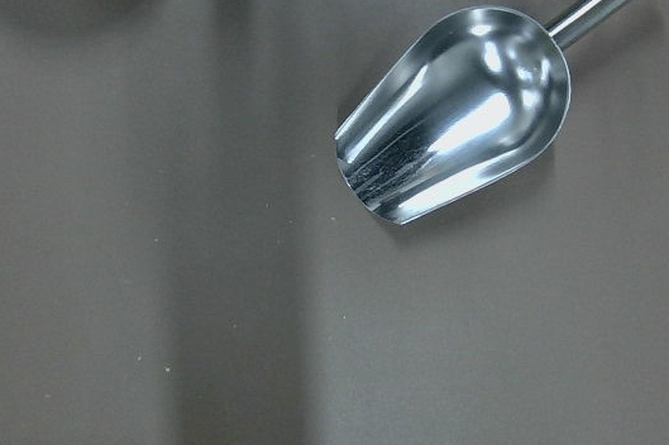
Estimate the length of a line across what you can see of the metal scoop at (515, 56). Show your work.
Actual span: about 8.1 cm
Endpoints: (468, 8), (566, 107)
Apparent span = sqrt((566 - 468)^2 + (107 - 8)^2) = 139 px
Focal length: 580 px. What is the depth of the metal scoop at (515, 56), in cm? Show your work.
Depth = focal length * actual span / apparent span = 580 * 8.1 / 139 = 33.8 cm
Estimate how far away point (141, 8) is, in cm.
38.0
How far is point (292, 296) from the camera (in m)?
0.372
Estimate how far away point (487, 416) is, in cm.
36.7
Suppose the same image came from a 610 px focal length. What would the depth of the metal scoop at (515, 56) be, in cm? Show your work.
Depth = focal length * actual span / apparent span = 610 * 8.1 / 139 = 35.5 cm
